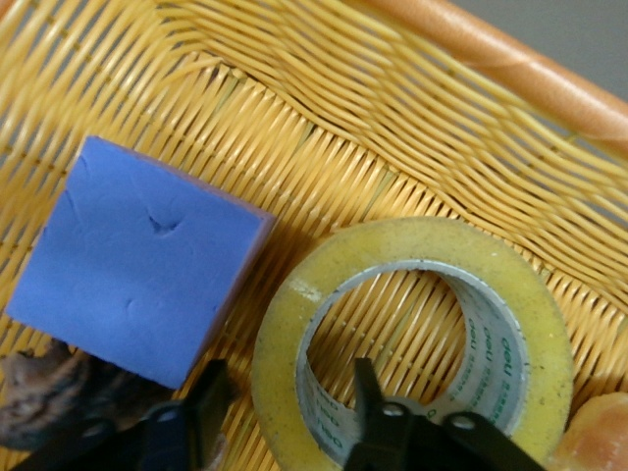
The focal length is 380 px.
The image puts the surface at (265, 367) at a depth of 0.13 meters.
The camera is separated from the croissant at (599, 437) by 0.15 meters.
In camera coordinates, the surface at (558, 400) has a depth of 0.13 meters.
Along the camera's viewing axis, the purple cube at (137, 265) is 0.12 meters out.
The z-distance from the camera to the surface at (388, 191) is 0.18 meters.
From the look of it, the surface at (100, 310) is 0.12 meters from the camera.
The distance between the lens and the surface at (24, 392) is 0.15 meters.
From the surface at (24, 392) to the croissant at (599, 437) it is 0.23 meters.
